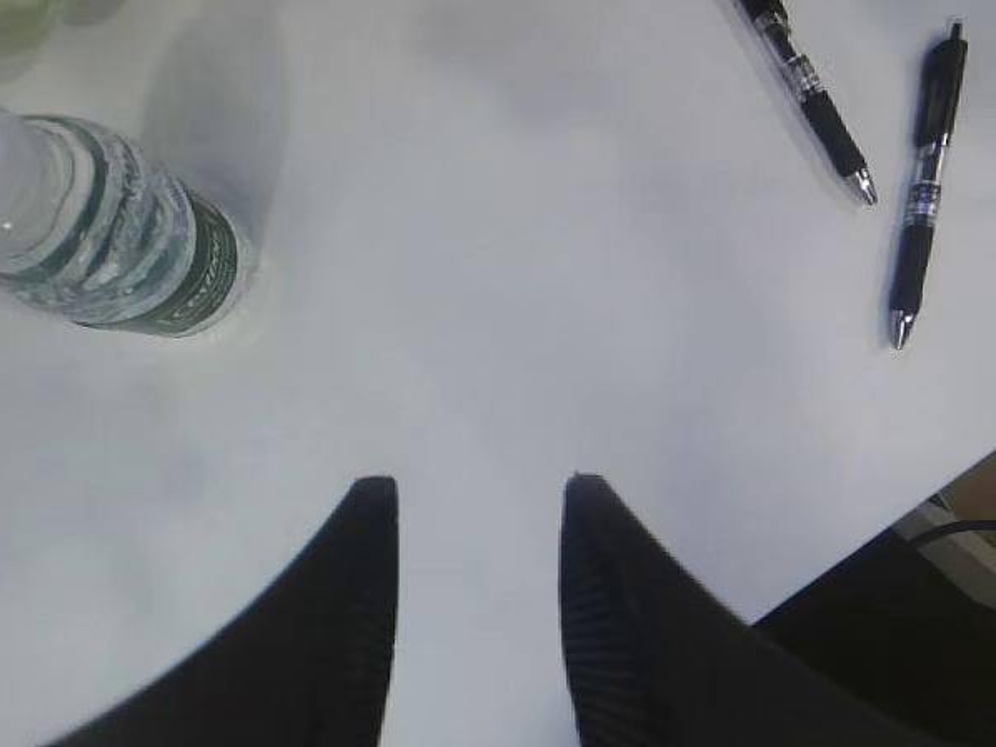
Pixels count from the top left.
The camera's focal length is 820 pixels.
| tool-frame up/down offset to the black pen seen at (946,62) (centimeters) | up: 4.7 |
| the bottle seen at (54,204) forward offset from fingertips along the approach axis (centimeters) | 11.2 |
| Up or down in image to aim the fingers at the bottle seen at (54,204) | up |
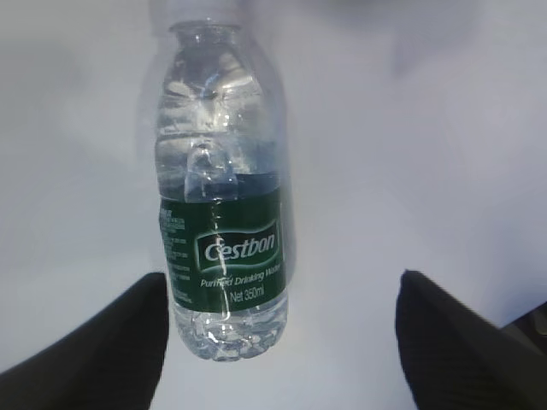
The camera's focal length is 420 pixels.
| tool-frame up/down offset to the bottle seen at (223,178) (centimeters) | up: 1.0 |
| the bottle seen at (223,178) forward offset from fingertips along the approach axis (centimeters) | 7.8 |
